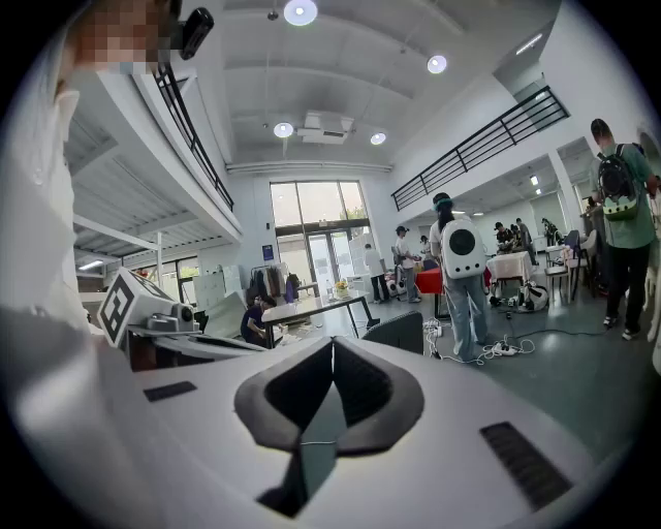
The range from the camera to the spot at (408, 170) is 5.18 m.
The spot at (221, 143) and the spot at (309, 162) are 2.84 m apart.
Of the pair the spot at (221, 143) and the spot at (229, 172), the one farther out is the spot at (229, 172).
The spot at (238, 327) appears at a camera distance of 3.33 m.
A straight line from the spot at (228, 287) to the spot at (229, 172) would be 3.61 m long.
